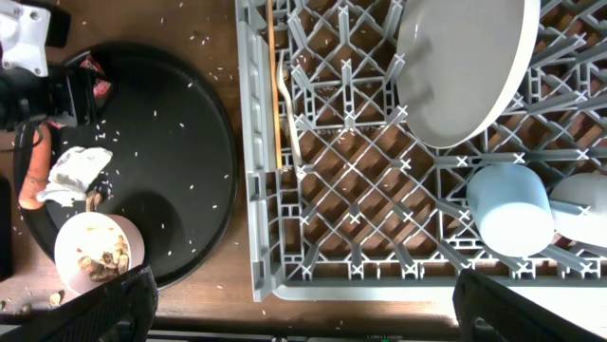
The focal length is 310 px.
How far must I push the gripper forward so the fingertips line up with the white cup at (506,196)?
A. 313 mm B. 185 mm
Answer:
B. 185 mm
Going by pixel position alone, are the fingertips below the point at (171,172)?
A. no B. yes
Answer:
B. yes
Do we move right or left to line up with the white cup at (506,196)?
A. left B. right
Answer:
B. right
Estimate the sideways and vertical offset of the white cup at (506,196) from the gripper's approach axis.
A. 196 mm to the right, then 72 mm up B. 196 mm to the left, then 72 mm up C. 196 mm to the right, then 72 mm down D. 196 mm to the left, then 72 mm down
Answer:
C. 196 mm to the right, then 72 mm down
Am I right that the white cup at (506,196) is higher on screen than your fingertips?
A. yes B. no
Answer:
A. yes
